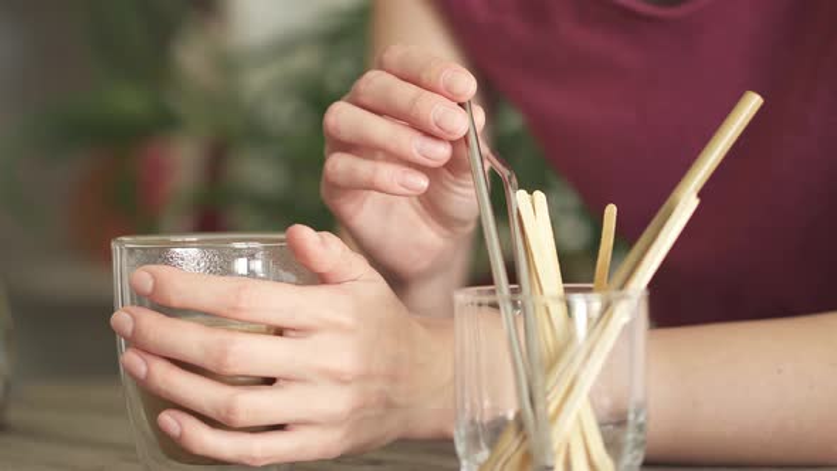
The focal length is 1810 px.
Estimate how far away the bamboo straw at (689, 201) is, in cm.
68.7
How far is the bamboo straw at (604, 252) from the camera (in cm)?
71.1
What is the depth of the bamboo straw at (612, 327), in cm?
66.3
